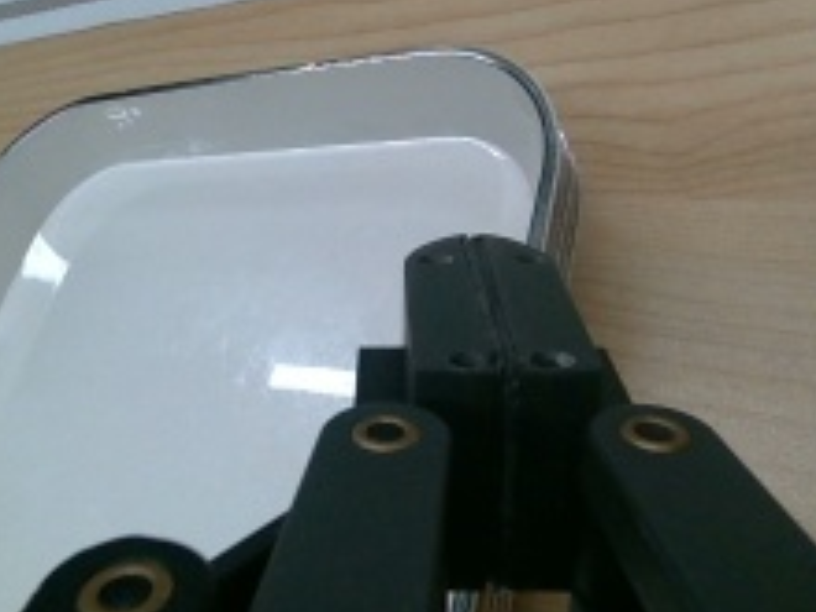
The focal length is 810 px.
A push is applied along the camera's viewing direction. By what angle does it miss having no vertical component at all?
52 degrees
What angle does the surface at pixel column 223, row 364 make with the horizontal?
3 degrees
